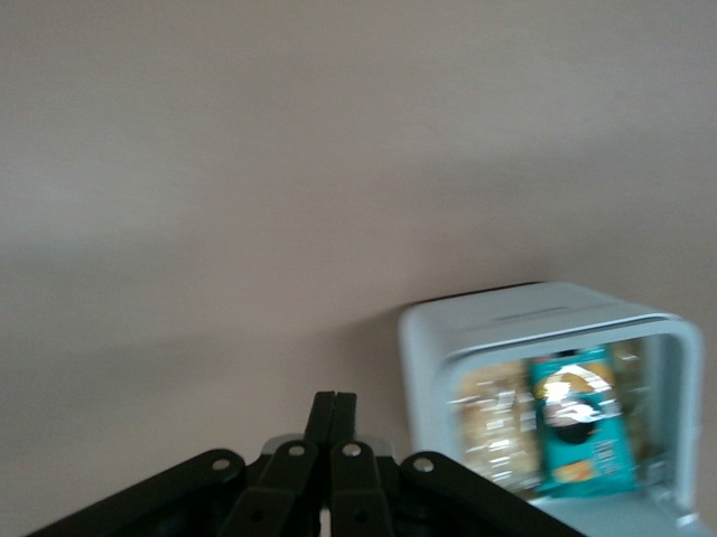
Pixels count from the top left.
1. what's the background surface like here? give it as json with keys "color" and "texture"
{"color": "greyish beige", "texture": "smooth and plain"}
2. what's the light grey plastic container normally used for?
storing or holding things
3. What is the distance between the camera and the spot at pixel (72, 495)? Answer in cm. Use a full sentence.
Seen from the camera, the spot at pixel (72, 495) lies at a depth of 33.7cm.
4. How far away does the bin at pixel (439, 347) sit from the point where this was shot? Answer in cm. Use a full sentence.
The estimated depth of the bin at pixel (439, 347) from the camera is 23.7cm.
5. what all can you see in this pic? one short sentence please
there's a black gripper, a light grey bin, a teal snack-style packet and some clear-looking packets with tan contents.
